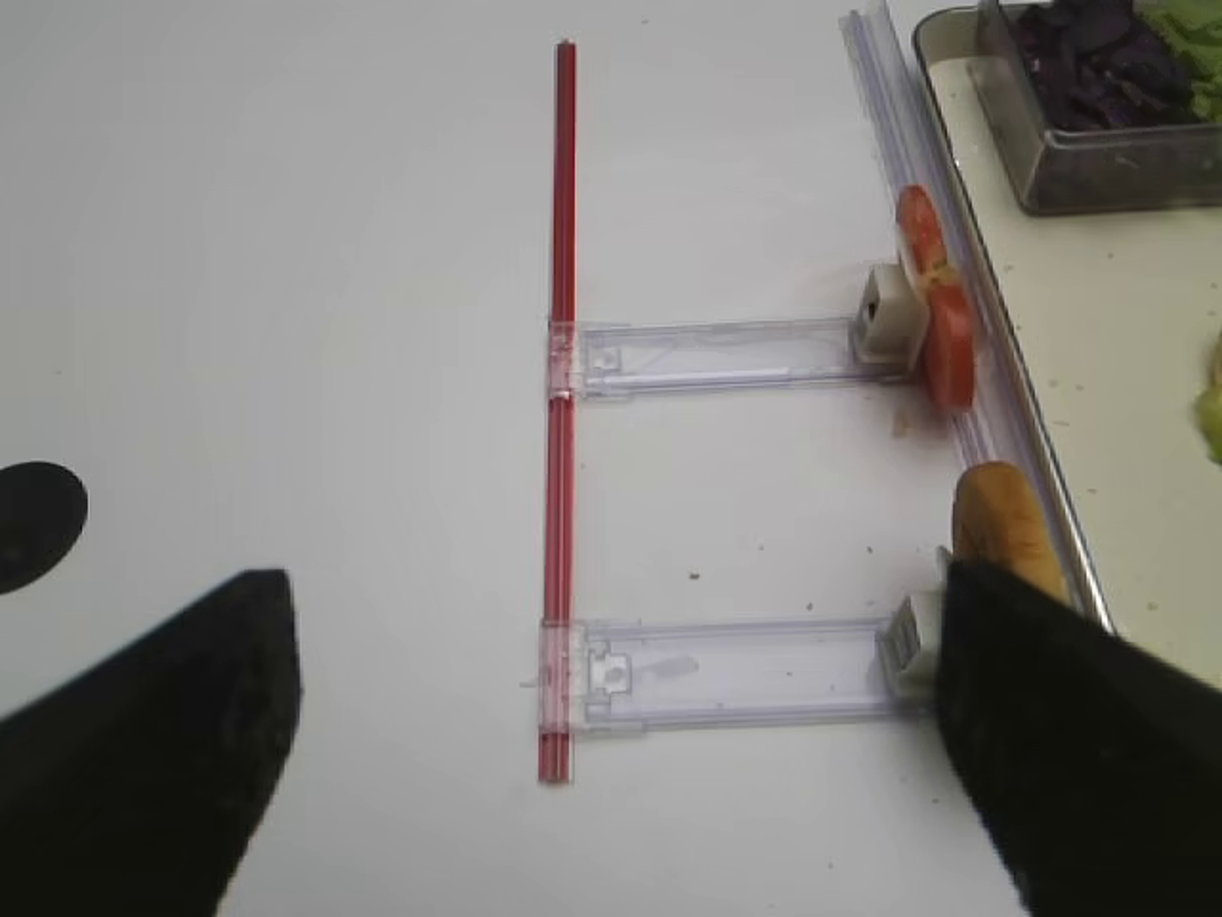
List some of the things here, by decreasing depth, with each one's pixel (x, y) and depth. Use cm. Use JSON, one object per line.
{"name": "purple lettuce", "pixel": [1089, 63], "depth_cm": 47.0}
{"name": "clear plastic container", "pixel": [1051, 170], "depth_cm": 41.7}
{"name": "clear plastic rail", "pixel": [589, 360], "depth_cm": 40.7}
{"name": "black round disc", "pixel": [42, 505], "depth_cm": 37.9}
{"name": "white plastic block", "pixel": [892, 321], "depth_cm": 36.8}
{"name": "clear plastic rail", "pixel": [594, 677], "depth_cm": 33.0}
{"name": "red rod", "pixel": [554, 759], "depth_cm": 31.5}

